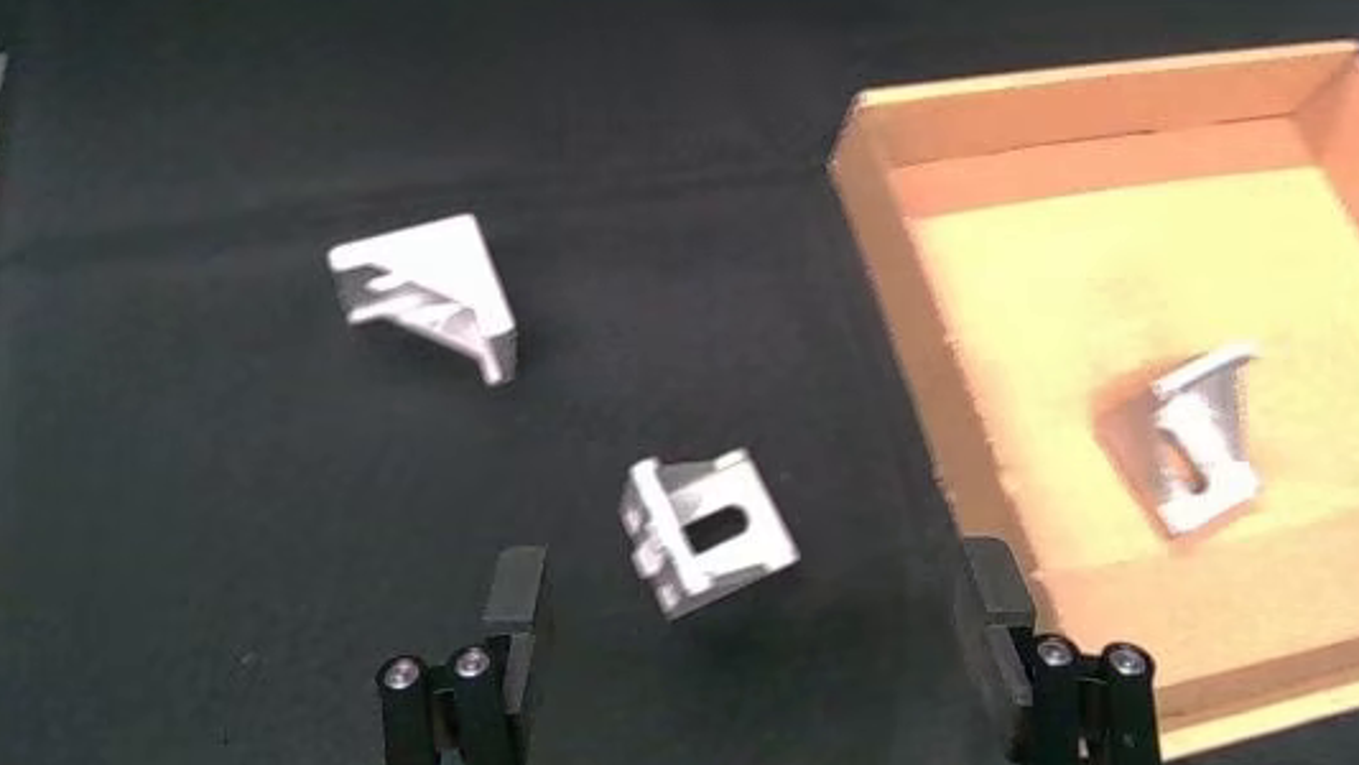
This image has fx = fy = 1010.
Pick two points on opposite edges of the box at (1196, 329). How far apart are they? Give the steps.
True size ≈ 20.5 cm
Opposite edges: (1122, 65), (1306, 721)
Size in the image = sqrt((1306 - 1122)^2 + (721 - 65)^2) = 681 px
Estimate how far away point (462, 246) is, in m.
0.282
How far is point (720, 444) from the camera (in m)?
0.297
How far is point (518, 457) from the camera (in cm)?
28.8
